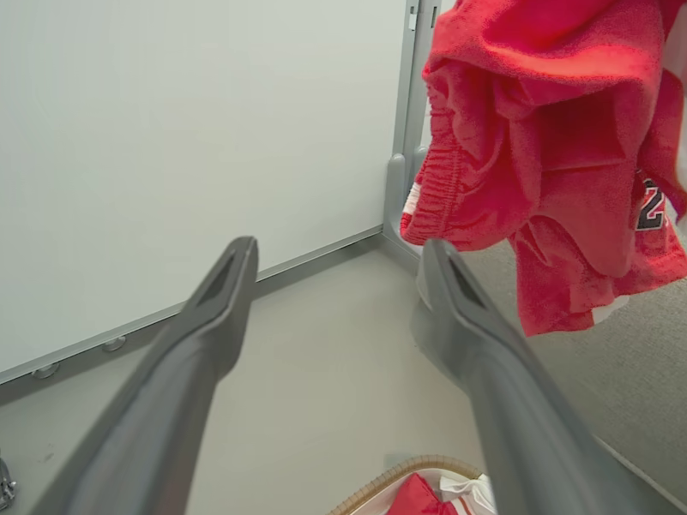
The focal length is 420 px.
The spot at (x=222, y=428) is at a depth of 56.7 cm.
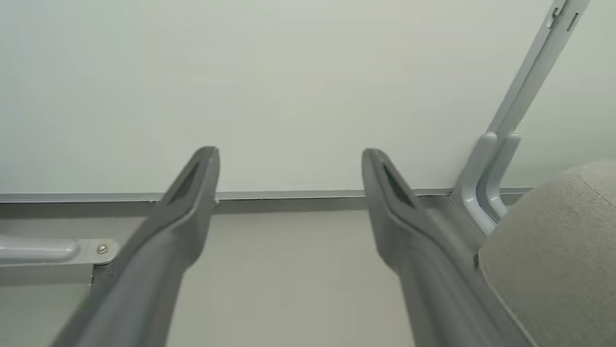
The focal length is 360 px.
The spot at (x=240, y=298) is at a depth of 57.2 cm.
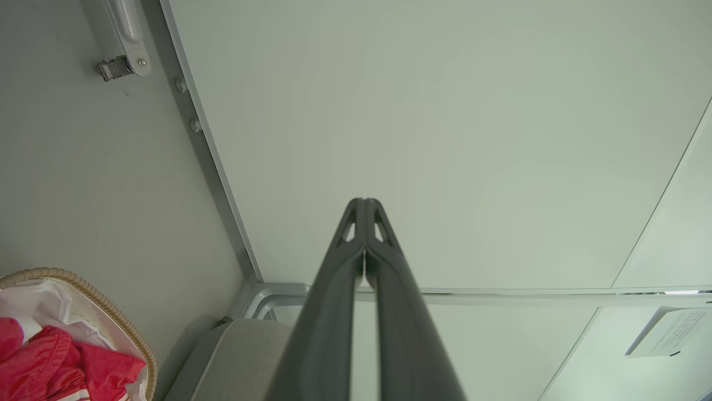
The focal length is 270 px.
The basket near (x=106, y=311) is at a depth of 32.2 cm.
